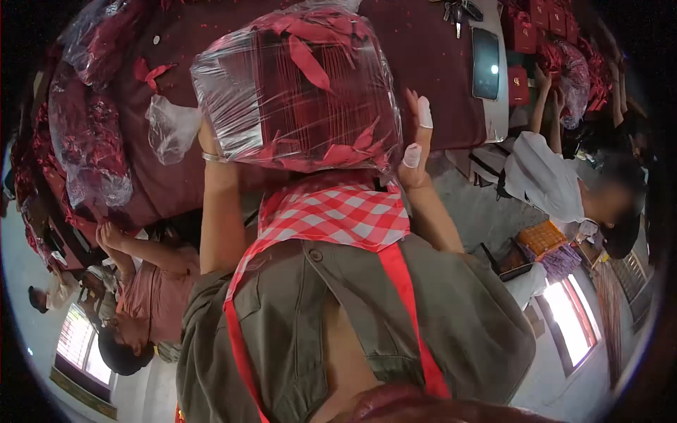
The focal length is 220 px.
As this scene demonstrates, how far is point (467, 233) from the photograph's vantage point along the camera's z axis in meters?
1.707

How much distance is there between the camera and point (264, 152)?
0.251 m

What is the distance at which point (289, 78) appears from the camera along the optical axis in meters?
0.198

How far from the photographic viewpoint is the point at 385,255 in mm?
179

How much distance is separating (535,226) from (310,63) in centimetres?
249.7

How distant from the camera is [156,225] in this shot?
0.731 metres

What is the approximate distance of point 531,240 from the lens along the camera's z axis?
58.36 inches

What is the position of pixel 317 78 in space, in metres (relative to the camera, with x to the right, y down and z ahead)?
(-0.015, -0.149, 0.201)

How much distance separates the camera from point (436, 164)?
1.279m

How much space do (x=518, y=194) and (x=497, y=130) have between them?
0.471 meters

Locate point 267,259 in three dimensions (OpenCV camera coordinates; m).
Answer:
(-0.059, 0.040, 0.191)

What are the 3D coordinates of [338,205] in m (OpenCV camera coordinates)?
(0.008, -0.011, 0.243)

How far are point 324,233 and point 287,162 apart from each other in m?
0.135

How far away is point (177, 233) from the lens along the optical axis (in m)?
0.735

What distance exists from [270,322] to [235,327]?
0.037 m

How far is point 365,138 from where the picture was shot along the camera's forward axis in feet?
0.843
